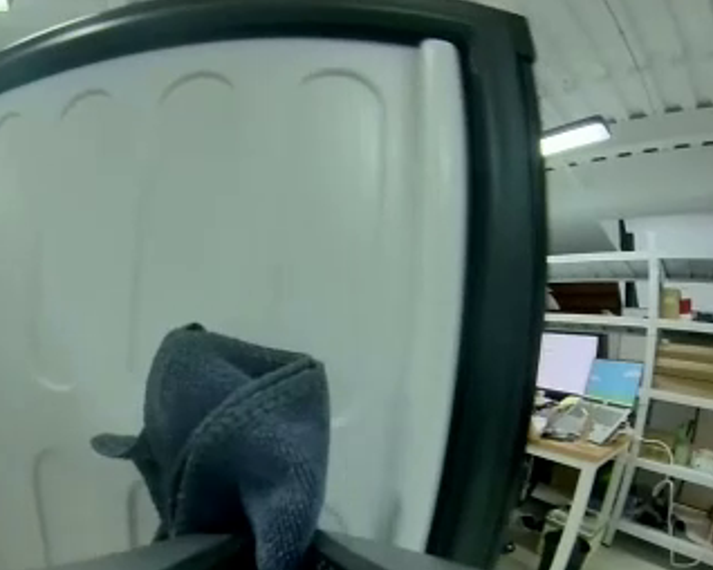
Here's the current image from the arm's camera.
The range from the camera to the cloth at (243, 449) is 8.1 centimetres.
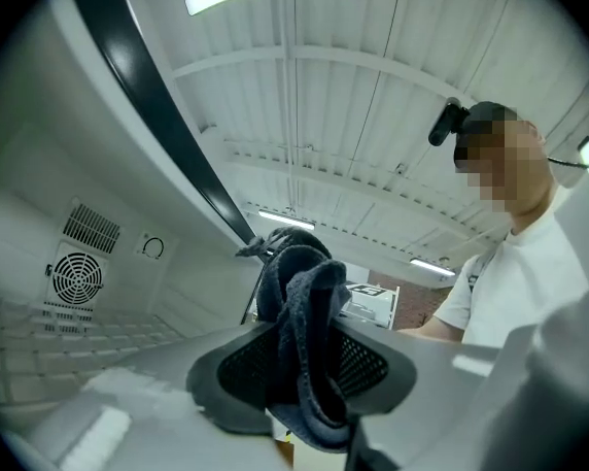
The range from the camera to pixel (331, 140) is 170.2 centimetres.
